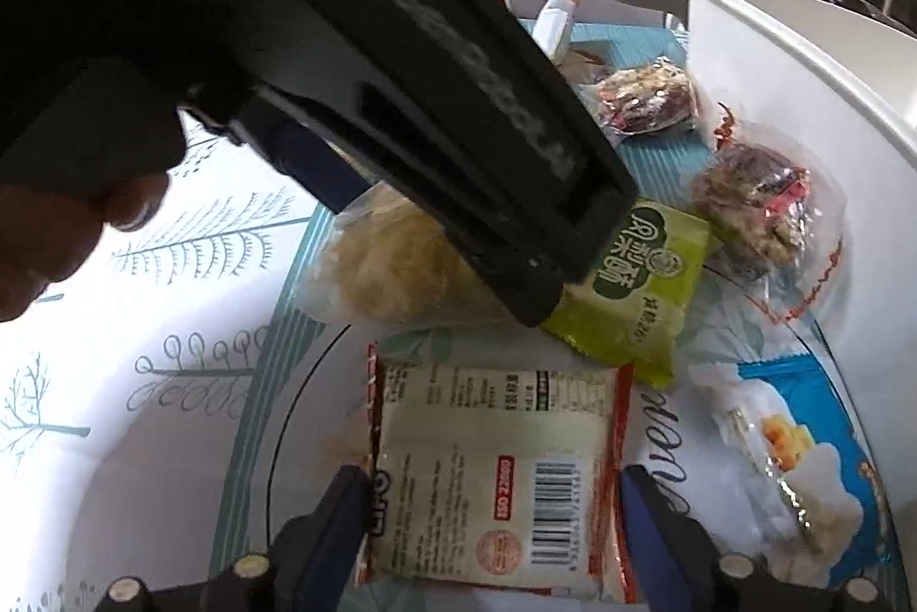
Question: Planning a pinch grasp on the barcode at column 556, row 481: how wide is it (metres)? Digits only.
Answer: 0.012

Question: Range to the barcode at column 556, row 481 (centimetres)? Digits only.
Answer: 11.2

